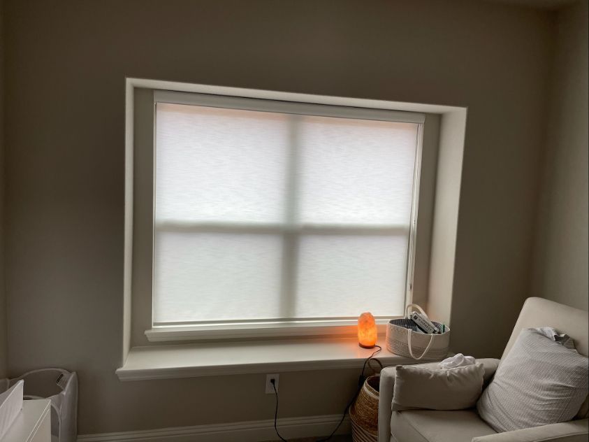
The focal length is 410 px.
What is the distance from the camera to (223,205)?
7.23 ft

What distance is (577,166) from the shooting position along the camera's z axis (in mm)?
1339

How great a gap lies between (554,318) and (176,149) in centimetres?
186

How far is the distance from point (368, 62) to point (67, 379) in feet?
6.74

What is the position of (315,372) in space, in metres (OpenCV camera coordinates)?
(0.11, 0.80, 2.17)

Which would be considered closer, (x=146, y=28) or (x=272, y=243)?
(x=146, y=28)

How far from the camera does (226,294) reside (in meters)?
2.25

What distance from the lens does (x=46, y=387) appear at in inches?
74.3

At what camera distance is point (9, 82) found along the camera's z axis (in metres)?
1.75

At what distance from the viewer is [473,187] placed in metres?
2.17

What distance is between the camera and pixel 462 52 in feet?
6.90

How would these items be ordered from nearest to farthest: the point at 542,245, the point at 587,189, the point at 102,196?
1. the point at 587,189
2. the point at 542,245
3. the point at 102,196

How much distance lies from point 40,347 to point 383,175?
1937 millimetres

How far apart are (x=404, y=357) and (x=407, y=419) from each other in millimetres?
566

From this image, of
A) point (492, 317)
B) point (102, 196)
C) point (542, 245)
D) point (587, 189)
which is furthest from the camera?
point (492, 317)

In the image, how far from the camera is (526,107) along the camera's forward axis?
200cm

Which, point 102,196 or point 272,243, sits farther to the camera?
point 272,243

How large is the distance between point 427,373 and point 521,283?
810 millimetres

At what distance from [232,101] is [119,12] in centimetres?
62

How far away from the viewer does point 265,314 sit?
91.0 inches

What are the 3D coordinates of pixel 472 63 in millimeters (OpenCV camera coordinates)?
(917, -808, 2109)

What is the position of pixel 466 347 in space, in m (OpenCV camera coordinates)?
(0.95, 0.70, 2.27)
